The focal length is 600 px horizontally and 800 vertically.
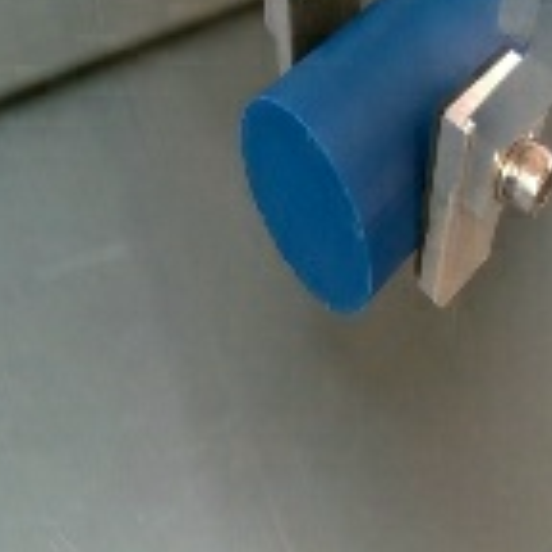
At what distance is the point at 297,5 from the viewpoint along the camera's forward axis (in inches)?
5.42

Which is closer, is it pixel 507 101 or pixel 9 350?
pixel 507 101

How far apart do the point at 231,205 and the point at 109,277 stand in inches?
1.78

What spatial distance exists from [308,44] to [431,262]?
4.9 cm

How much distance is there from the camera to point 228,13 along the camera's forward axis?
263 mm

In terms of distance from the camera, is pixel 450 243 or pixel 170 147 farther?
pixel 170 147

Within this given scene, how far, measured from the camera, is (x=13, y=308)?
20.2cm

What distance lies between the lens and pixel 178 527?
16.4cm

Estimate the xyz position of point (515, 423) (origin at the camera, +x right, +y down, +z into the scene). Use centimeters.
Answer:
(7.0, 3.2, 16.8)

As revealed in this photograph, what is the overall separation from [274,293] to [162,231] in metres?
0.044

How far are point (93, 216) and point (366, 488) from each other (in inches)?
4.72

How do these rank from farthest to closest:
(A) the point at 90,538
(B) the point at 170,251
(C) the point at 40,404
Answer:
(B) the point at 170,251, (C) the point at 40,404, (A) the point at 90,538

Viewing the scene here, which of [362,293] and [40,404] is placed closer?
[362,293]

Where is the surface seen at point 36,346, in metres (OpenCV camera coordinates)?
(-0.074, 0.017, 0.195)

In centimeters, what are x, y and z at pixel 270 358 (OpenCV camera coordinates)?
(-0.1, 1.9, 18.6)

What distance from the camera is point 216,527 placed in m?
0.163

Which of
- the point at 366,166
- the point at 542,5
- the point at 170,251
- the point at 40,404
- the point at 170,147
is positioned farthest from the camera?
the point at 170,147

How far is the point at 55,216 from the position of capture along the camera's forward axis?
22.0cm

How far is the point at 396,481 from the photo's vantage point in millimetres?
164

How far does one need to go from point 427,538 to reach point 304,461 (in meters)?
0.037

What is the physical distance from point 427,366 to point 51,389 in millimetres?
114

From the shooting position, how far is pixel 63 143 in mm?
237

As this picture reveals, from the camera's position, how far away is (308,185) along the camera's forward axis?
0.417 feet
